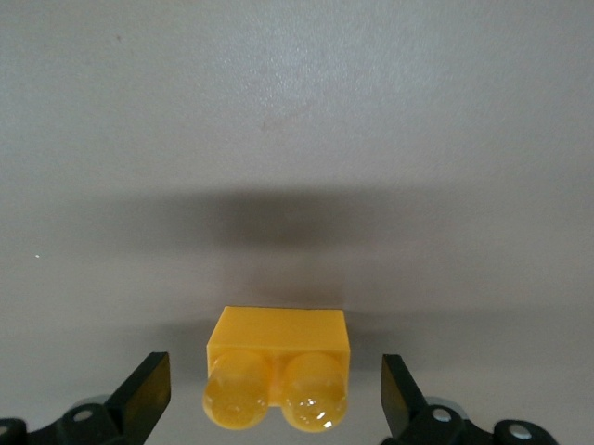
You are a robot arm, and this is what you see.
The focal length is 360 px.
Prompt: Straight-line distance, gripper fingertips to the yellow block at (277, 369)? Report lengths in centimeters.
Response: 1.3 cm

